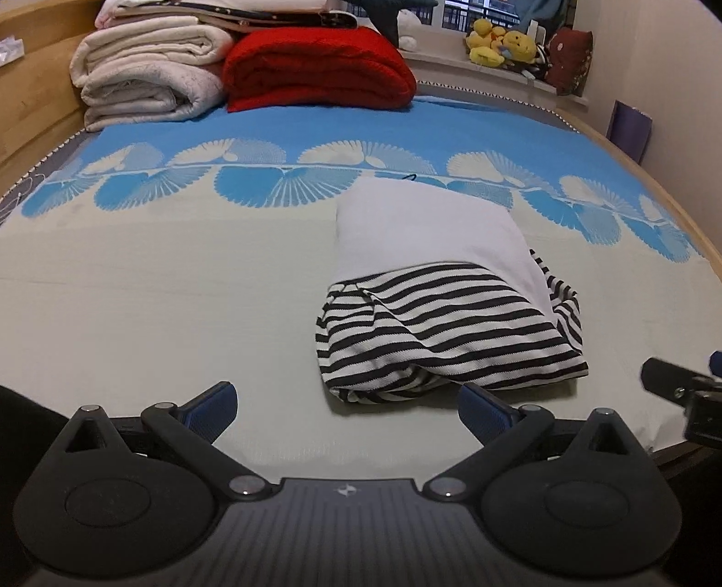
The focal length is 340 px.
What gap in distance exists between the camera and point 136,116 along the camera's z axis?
820 millimetres

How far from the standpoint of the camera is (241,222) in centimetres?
48.0

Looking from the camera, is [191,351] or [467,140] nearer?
[191,351]

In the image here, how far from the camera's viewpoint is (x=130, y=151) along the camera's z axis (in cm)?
68.5

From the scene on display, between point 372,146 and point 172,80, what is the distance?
0.650 meters

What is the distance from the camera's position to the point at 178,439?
0.073 m

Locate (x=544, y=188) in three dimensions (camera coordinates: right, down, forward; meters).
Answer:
(0.412, -0.238, 0.661)

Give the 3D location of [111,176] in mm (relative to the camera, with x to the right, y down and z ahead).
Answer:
(-569, -275, 595)

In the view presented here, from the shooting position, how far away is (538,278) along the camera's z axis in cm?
33.9

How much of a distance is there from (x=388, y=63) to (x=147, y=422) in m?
1.032

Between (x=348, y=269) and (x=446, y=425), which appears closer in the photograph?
(x=446, y=425)

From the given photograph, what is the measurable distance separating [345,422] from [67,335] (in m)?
0.360

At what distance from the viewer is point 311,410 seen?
0.288 m

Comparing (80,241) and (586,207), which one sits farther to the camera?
(586,207)

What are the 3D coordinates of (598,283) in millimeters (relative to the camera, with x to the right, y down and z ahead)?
(377, -18, 445)

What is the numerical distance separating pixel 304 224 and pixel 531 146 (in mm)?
776

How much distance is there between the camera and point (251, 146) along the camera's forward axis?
685mm

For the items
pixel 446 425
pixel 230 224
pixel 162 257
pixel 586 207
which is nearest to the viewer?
pixel 446 425

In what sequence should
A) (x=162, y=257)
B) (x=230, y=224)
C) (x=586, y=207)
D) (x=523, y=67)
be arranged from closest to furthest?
(x=162, y=257), (x=230, y=224), (x=586, y=207), (x=523, y=67)

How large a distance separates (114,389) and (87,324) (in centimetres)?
11.6

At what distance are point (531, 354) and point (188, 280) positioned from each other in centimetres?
39.2

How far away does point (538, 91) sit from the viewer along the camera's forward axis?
1.256 meters

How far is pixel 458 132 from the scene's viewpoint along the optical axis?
0.844 metres
